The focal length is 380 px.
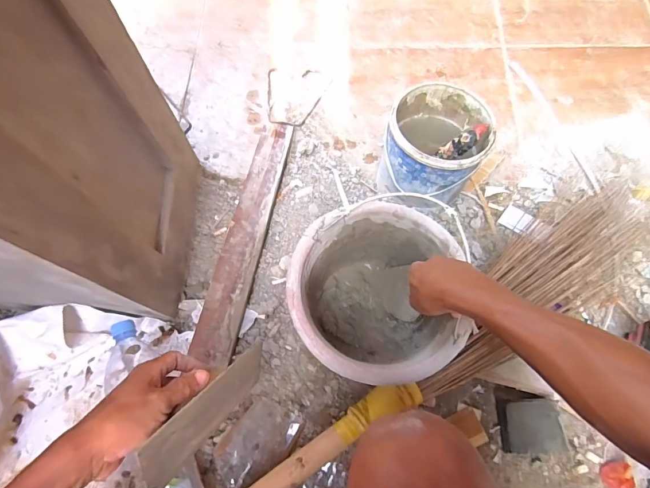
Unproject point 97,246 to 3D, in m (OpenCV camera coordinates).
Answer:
(-0.269, 0.003, 0.455)

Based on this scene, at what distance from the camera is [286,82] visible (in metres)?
0.909

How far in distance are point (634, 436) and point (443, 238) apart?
31.7cm

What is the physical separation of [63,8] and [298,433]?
612 millimetres

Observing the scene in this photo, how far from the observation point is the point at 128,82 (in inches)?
20.91

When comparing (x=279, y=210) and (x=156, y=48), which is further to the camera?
(x=156, y=48)

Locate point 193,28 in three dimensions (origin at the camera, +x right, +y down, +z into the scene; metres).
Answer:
(-0.330, -0.543, 0.965)

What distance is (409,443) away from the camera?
26.8 centimetres

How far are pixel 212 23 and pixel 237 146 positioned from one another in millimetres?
365

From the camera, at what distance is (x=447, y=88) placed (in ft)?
2.251

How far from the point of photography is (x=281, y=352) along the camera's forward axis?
623mm

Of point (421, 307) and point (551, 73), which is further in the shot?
point (551, 73)

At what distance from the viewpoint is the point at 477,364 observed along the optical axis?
54.5 cm

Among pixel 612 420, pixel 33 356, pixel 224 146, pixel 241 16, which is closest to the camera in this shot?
pixel 612 420

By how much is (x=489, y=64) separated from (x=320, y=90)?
407mm

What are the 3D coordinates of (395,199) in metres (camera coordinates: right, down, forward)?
(0.138, -0.087, 0.752)

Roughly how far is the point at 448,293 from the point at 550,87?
0.727m

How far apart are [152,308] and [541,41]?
1.036m

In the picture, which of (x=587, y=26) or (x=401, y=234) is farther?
(x=587, y=26)

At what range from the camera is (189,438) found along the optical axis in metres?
0.368

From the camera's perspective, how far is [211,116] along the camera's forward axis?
884 mm

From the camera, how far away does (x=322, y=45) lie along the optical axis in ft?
3.084

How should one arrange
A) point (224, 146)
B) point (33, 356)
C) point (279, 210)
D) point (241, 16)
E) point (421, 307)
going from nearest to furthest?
point (421, 307) < point (33, 356) < point (279, 210) < point (224, 146) < point (241, 16)
